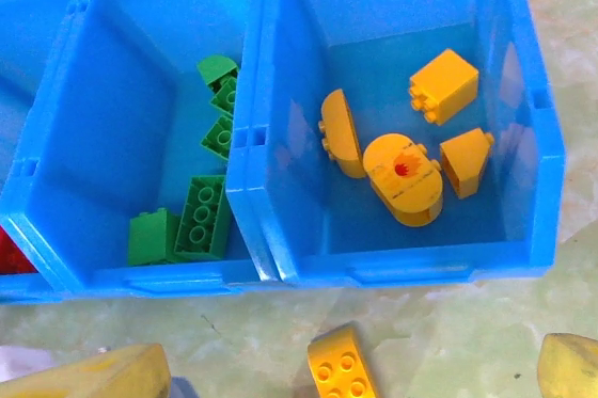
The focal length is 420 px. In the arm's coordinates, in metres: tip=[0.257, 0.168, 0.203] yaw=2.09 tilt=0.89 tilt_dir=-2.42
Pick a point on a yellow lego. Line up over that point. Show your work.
Yellow lego: pixel (442, 89)
Spot straight below the gripper: (428, 375)
Offset right in the image: about 0.033 m
Offset up in the image: about 0.189 m
Image right, in the arm's axes = (cos(yaw), sin(yaw)) = (cos(2.09), sin(2.09)) = (-0.496, 0.868)
Image up, in the arm's axes = (-sin(yaw), cos(yaw)) = (-0.868, -0.496)
Move = offset right * image right + offset up * image up = 0.033 * (-0.496, 0.868) + 0.189 * (-0.868, -0.496) = (-0.180, -0.065) m
New position = tip + move = (0.257, 0.168) + (-0.180, -0.065) = (0.077, 0.103) m
Distance to move = sqrt((-0.180)^2 + (-0.065)^2) = 0.191 m
Lined up to begin with (within 0.02 m)? 0.191 >= 0.02, so no
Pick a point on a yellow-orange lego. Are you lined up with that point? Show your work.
Yellow-orange lego: pixel (407, 180)
Spot straight below the gripper: (428, 375)
Offset right in the image: about 0.001 m
Offset up in the image: about 0.119 m
Image right, in the arm's axes = (cos(yaw), sin(yaw)) = (cos(2.09), sin(2.09)) = (-0.496, 0.868)
Image up, in the arm's axes = (-sin(yaw), cos(yaw)) = (-0.868, -0.496)
Move = offset right * image right + offset up * image up = 0.001 * (-0.496, 0.868) + 0.119 * (-0.868, -0.496) = (-0.104, -0.058) m
New position = tip + move = (0.257, 0.168) + (-0.104, -0.058) = (0.153, 0.110) m
Distance to move = sqrt((-0.104)^2 + (-0.058)^2) = 0.119 m
Lined up (within 0.02 m)? 0.119 >= 0.02, so no
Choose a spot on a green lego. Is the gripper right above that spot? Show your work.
Green lego: pixel (207, 215)
Spot straight below the gripper: (428, 375)
Offset right in the image: about -0.156 m
Offset up in the image: about 0.120 m
Image right, in the arm's axes = (cos(yaw), sin(yaw)) = (cos(2.09), sin(2.09)) = (-0.496, 0.868)
Image up, in the arm's axes = (-sin(yaw), cos(yaw)) = (-0.868, -0.496)
Move = offset right * image right + offset up * image up = -0.156 * (-0.496, 0.868) + 0.120 * (-0.868, -0.496) = (-0.027, -0.195) m
New position = tip + move = (0.257, 0.168) + (-0.027, -0.195) = (0.230, -0.027) m
Distance to move = sqrt((-0.027)^2 + (-0.195)^2) = 0.197 m
Lined up (within 0.02 m)? 0.197 >= 0.02, so no
